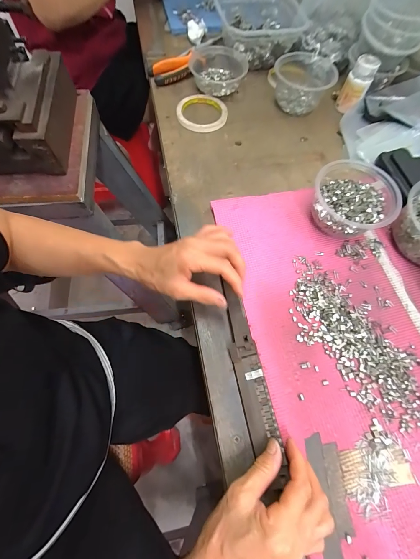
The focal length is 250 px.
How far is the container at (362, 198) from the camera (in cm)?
38.0
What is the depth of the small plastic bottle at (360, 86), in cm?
48.7
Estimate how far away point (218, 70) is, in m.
0.51
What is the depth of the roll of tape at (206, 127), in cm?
49.9
